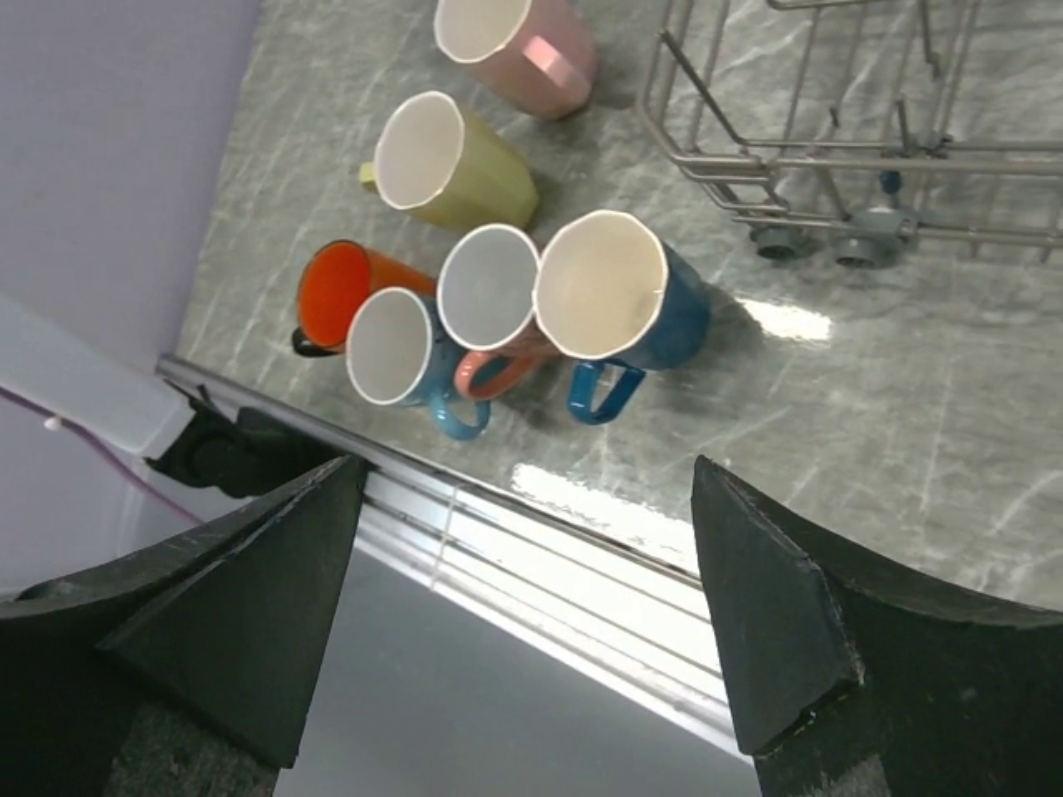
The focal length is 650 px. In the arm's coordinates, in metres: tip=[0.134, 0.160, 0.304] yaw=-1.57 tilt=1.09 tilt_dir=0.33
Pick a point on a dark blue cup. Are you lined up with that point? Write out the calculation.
Dark blue cup: pixel (622, 301)
Going straight down, the gripper lands at: (800, 472)
Gap right in the image ≈ -0.077 m
Gap up in the image ≈ 0.099 m
Image right, in the arm's axes = (cos(yaw), sin(yaw)) = (cos(-1.57), sin(-1.57)) = (0.001, -1.000)
Image up, in the arm's axes = (-sin(yaw), cos(yaw)) = (1.000, 0.001)
Move = gap right × image right + gap up × image up = -0.077 × (0.001, -1.000) + 0.099 × (1.000, 0.001) = (0.099, 0.077) m
New position = tip + move = (0.134, 0.160) + (0.099, 0.077) = (0.233, 0.237) m
Distance to move = √(0.099² + 0.077²) = 0.125 m
Lined up (within 0.02 m)? 0.125 ≥ 0.02, so no
